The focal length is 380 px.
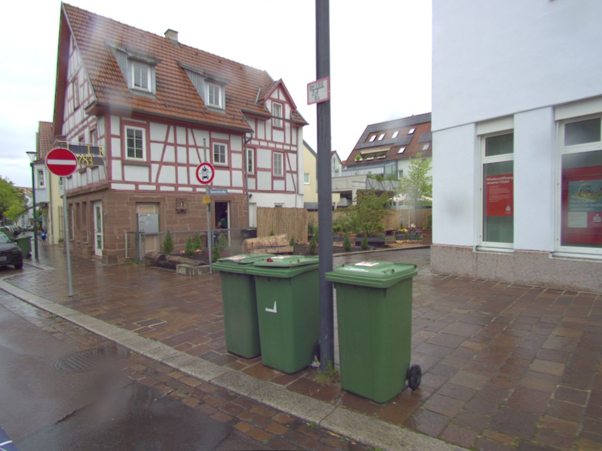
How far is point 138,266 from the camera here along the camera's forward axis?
40.3ft

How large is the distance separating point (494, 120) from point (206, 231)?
10.5 m

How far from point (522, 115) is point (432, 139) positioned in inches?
73.9

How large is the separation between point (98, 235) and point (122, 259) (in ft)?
8.73

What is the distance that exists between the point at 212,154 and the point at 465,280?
459 inches

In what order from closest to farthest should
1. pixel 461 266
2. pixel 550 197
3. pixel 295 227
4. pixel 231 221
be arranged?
pixel 550 197, pixel 461 266, pixel 231 221, pixel 295 227

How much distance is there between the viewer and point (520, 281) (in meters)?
7.60

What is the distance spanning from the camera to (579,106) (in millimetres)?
6888

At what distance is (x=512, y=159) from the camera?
26.3 feet

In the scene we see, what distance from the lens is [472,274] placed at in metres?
8.39

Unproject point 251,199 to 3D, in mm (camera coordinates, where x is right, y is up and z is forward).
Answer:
(-2610, 1350, 19550)

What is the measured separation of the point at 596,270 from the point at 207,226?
513 inches

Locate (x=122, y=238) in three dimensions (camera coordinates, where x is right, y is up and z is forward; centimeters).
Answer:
(-662, -46, 1340)

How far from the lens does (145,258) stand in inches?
485

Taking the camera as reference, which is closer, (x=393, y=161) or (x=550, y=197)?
(x=550, y=197)

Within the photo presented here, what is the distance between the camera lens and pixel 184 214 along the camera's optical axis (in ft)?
50.0

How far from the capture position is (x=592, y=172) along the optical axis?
7.11 m

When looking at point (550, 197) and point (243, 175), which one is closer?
point (550, 197)

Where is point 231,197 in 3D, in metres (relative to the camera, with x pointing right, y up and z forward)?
(-3.22, 1.27, 17.04)

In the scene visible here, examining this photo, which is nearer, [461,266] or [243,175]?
[461,266]

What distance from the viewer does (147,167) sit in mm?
14087

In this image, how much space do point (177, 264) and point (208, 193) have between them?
640 cm

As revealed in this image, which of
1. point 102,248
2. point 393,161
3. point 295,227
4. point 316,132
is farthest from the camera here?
point 393,161
